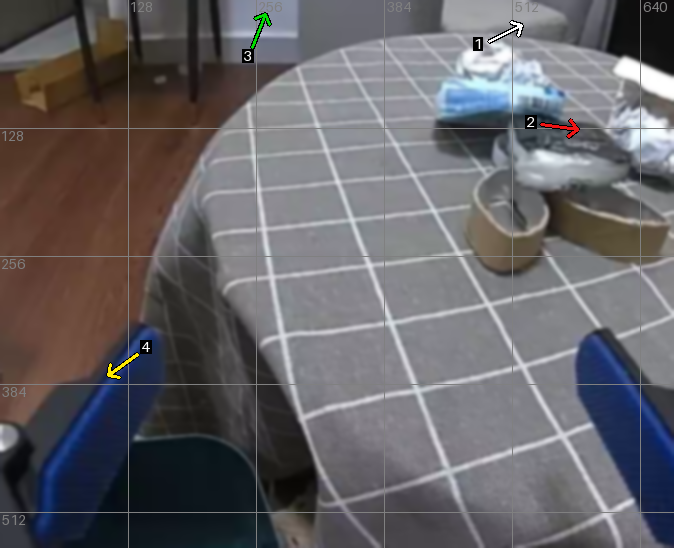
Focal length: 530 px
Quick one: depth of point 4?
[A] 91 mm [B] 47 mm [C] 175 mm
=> A
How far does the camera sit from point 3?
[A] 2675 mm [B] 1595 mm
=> B
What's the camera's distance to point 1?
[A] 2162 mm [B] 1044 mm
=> B
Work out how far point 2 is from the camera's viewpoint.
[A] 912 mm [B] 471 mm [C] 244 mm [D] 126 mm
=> C
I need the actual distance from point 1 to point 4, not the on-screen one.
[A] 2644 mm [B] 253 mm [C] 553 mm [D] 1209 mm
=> D
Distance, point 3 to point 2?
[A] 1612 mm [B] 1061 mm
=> A
